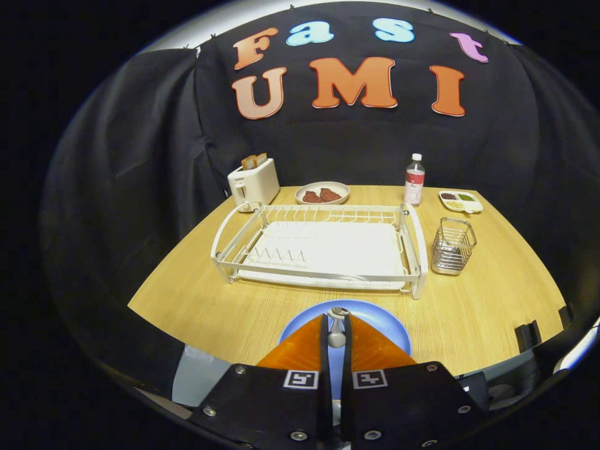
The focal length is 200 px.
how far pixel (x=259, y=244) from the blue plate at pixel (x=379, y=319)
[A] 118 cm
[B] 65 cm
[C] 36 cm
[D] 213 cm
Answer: C
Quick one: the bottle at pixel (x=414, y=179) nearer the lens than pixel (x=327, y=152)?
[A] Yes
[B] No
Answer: A
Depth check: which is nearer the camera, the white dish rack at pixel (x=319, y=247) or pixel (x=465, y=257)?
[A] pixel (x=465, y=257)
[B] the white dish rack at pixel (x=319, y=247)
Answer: A
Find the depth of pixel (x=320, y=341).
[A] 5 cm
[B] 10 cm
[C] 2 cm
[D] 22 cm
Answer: B
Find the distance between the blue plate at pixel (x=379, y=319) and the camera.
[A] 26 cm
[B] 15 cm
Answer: A
